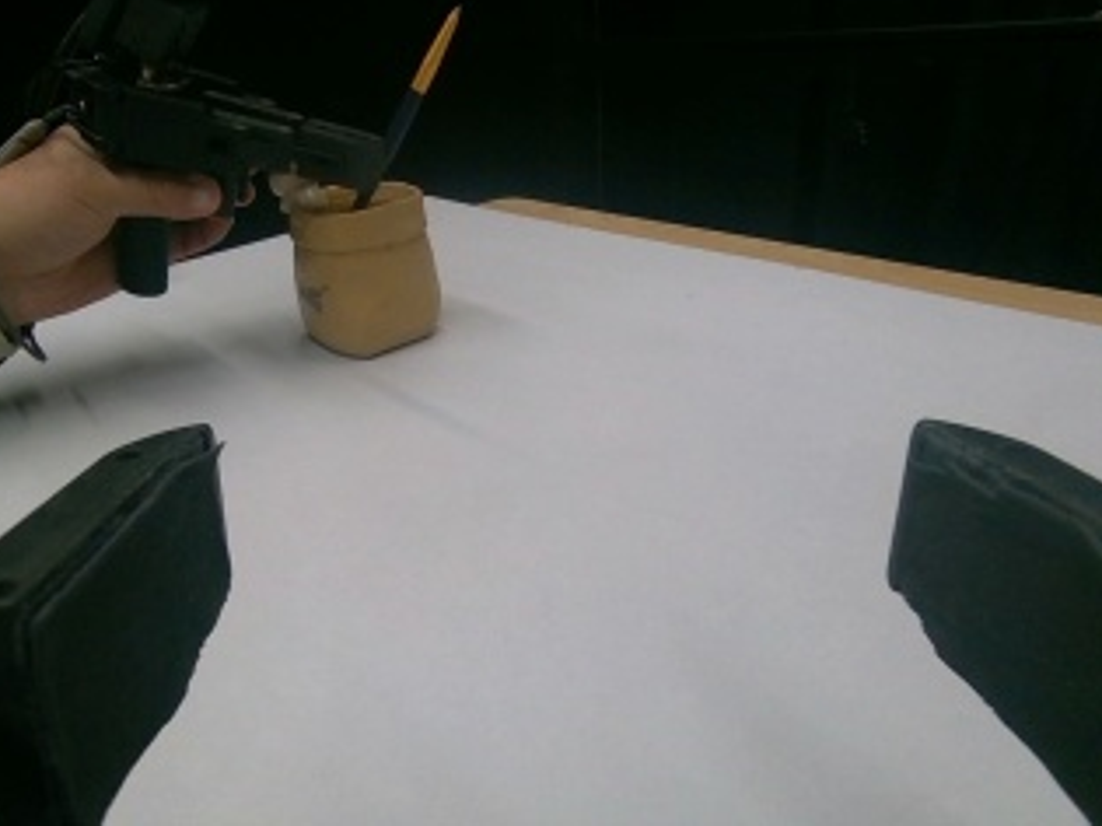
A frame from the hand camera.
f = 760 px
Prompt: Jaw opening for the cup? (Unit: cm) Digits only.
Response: 7

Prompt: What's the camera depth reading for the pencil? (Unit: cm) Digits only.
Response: 37

